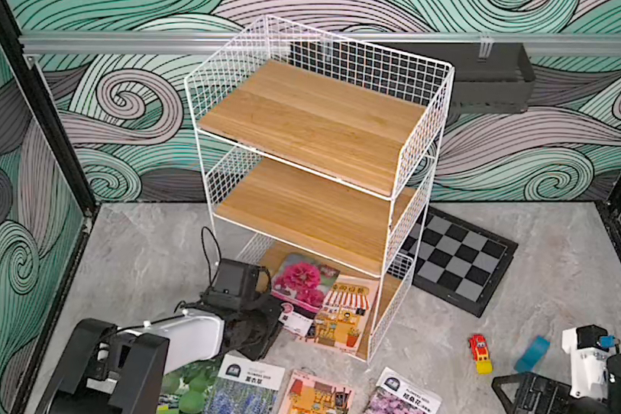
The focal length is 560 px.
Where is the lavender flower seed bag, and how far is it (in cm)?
(237, 413), 92.5 cm
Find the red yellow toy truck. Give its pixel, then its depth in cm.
(478, 344), 98.0 cm
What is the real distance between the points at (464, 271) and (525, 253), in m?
0.17
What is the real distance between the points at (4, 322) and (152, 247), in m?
0.31
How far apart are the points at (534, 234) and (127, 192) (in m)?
0.91
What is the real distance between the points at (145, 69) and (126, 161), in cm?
23.9
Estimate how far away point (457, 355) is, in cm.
99.4
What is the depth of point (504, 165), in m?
1.22
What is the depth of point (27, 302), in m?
1.04
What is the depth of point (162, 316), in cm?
105.1
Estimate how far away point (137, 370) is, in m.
0.52
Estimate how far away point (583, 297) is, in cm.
108.0
